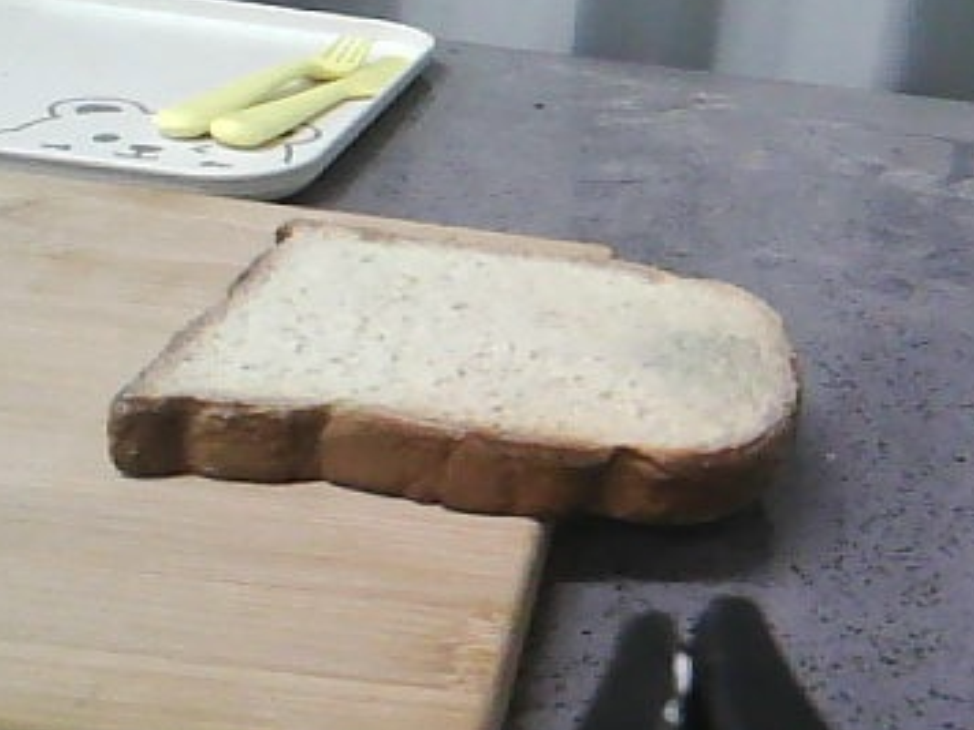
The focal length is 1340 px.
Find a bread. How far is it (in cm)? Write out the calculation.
Location: (482, 375)
Endpoints: (171, 339), (797, 405)
Size in pixels = sqrt((797 - 171)^2 + (405 - 339)^2) = 629 px
True size: about 13.8 cm
Distance from the camera = focal length * true size / size in pixels = 1340 * 13.8 / 629 = 29.4 cm
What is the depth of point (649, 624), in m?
0.11
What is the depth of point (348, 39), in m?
0.66
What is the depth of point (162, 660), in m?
0.23
